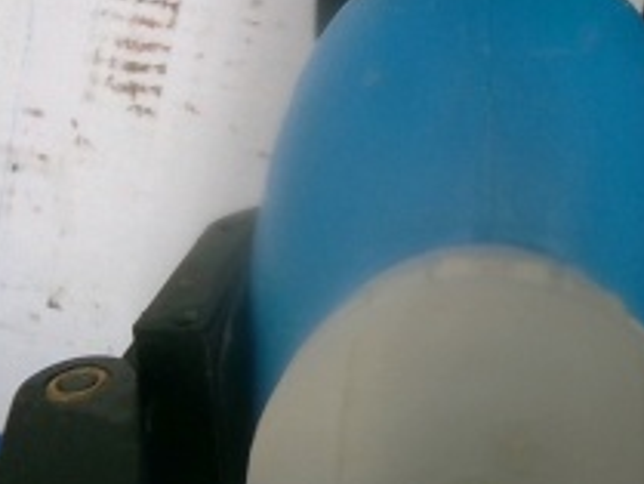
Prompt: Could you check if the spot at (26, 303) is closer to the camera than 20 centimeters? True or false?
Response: false

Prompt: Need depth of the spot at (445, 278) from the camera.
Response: 5.9 centimeters

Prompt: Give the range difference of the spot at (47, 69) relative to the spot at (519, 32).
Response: 29.5 centimeters

